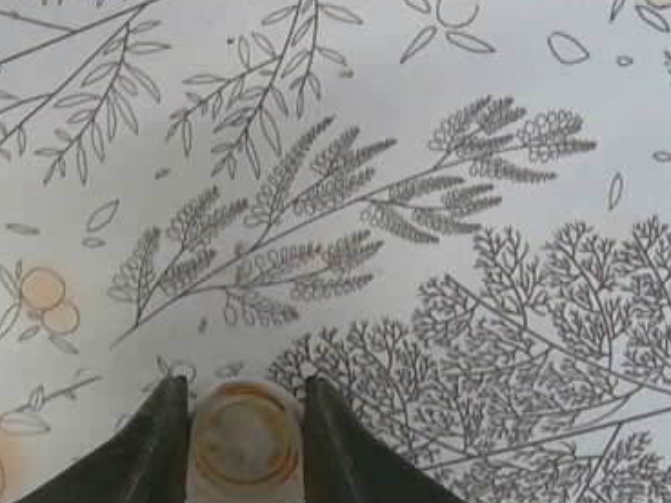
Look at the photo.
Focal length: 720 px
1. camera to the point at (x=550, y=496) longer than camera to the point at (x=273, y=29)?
Yes.
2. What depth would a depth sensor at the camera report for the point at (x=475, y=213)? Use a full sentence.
The estimated depth of the point at (x=475, y=213) from the camera is 159 millimeters.
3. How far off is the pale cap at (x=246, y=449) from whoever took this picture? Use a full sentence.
Relative to the camera, the pale cap at (x=246, y=449) sits at a depth of 152 millimeters.
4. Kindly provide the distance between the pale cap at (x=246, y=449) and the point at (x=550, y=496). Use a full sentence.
The segment joining the pale cap at (x=246, y=449) and the point at (x=550, y=496) has a length of 75 millimeters.
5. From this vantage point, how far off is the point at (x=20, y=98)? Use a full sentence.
The distance from the camera to the point at (x=20, y=98) is 146 millimeters.
